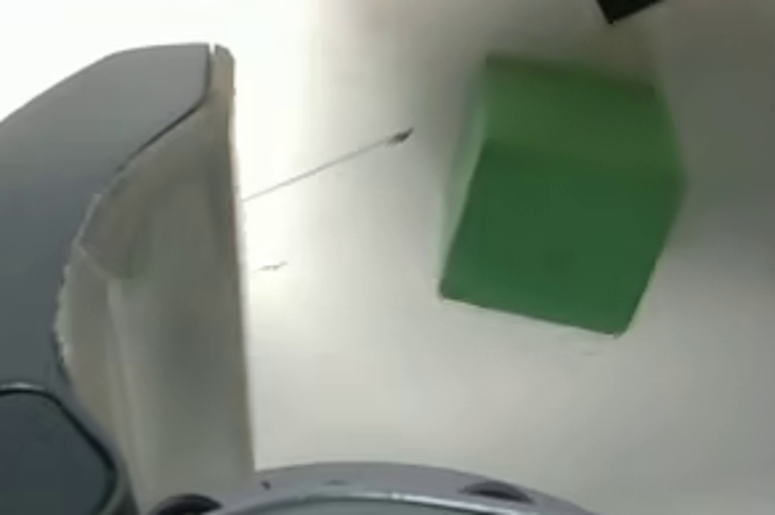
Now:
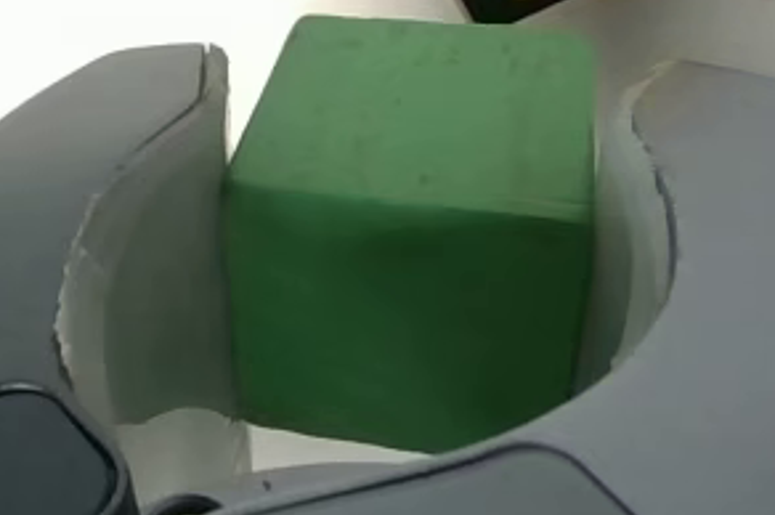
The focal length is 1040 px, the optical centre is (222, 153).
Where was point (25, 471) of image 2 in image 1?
on the gripper
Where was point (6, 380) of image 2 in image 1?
on the gripper
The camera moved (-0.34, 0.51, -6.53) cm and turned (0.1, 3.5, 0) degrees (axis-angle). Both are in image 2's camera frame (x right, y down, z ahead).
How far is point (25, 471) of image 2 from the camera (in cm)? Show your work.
In image 1: it moves with the camera, so can't triangulate
Depth by eye: about 6.9 cm
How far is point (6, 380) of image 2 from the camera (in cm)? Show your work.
In image 1: it moves with the camera, so can't triangulate
Depth by eye: about 7.5 cm
